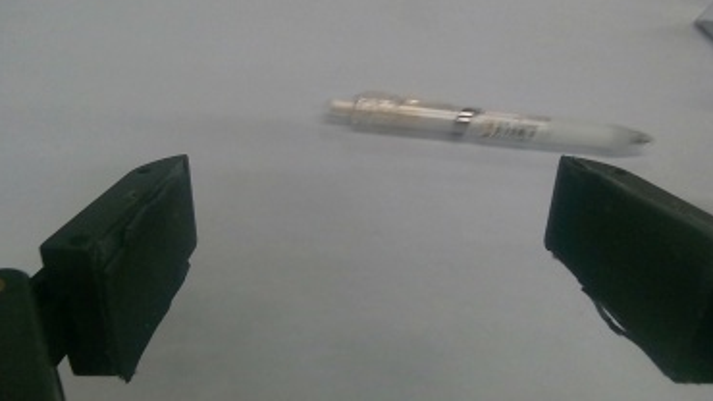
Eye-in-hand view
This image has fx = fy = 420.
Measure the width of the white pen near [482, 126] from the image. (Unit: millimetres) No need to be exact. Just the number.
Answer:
15
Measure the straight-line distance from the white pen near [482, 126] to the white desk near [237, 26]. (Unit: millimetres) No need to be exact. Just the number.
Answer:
122
